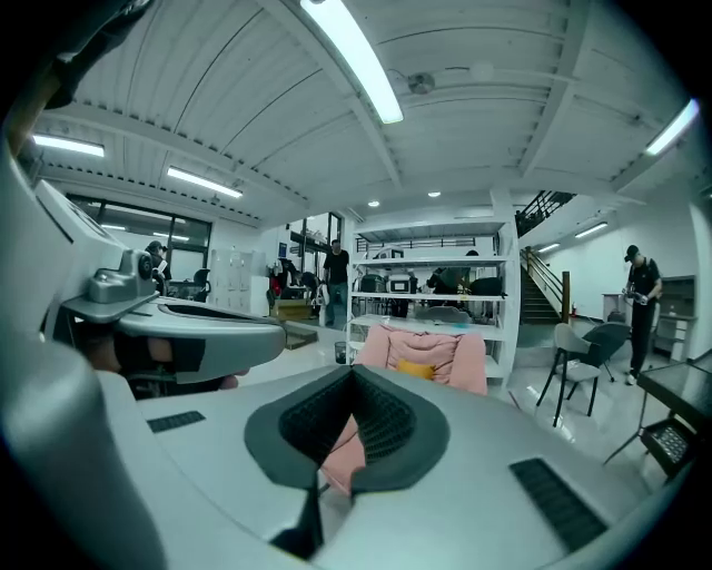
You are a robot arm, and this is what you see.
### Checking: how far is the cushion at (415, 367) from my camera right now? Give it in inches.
30.0

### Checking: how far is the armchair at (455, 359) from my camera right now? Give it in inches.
29.3

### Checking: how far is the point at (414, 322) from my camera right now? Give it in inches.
84.2

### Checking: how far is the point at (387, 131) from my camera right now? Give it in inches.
62.7

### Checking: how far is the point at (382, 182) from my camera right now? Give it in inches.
105.1

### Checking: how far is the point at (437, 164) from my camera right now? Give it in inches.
81.3

